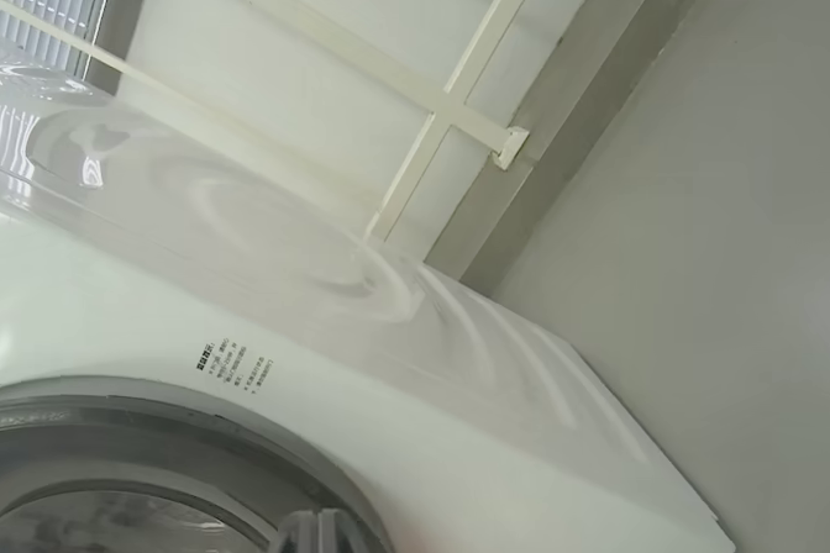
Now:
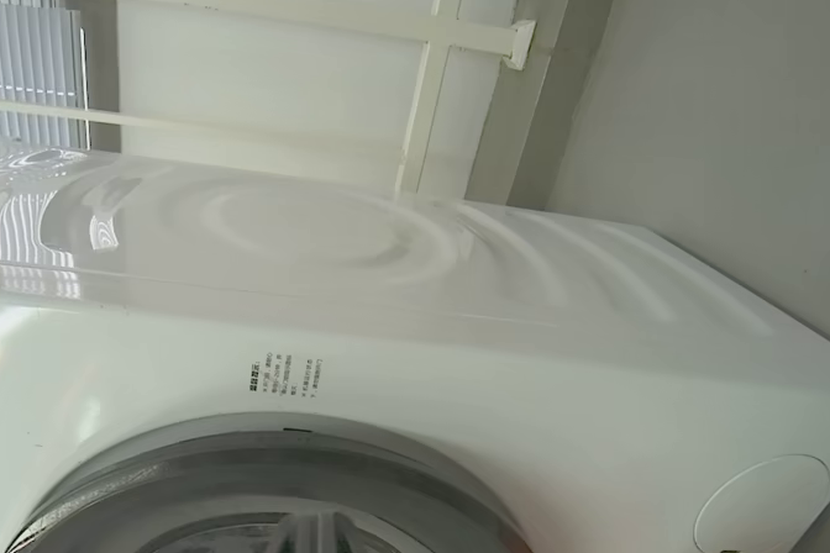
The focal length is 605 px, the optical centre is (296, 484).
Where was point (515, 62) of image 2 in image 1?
[501, 161]
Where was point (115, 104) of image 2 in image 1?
[124, 51]
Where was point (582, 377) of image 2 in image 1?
[491, 450]
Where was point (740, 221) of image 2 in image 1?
[646, 363]
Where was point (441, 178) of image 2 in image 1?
[408, 238]
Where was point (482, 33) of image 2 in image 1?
[481, 124]
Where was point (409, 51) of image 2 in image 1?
[415, 115]
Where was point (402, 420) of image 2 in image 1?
[327, 440]
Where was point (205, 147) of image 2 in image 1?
[201, 128]
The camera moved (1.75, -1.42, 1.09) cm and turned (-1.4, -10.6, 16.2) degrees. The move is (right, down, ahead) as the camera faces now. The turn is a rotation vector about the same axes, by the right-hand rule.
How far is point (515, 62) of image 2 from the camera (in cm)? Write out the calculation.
Same point in image 1: (501, 161)
Lens distortion: too large to triangulate
Depth by eye ≈ 106.6 cm
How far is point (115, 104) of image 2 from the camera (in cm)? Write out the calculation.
Same point in image 1: (124, 51)
Lens distortion: too large to triangulate
Depth by eye ≈ 116.8 cm
